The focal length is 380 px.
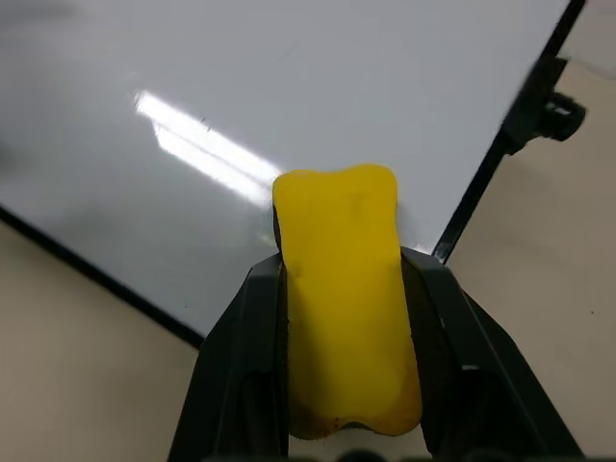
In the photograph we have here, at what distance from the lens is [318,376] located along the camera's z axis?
0.271 feet

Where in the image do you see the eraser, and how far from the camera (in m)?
(342, 288), 0.090 m

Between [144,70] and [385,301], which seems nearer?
[385,301]

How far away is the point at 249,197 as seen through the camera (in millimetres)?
116

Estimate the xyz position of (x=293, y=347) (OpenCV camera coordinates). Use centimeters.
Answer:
(-0.2, 2.6, 8.5)

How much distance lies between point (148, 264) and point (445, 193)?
3.58 inches

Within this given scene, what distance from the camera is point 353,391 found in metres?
0.082

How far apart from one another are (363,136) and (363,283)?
0.053 m

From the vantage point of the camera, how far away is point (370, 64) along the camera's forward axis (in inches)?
4.97

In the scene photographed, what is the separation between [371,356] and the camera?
0.084 meters

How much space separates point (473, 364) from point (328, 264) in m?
0.040

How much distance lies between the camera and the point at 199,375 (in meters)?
0.064

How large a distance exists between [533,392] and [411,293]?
3.1cm

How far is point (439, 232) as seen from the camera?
0.115 metres

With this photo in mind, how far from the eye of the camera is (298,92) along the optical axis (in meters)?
0.124

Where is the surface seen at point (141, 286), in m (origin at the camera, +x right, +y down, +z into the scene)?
(-0.046, 0.016, 0.107)

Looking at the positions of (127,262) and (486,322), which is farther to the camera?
(127,262)

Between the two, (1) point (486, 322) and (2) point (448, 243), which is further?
(2) point (448, 243)
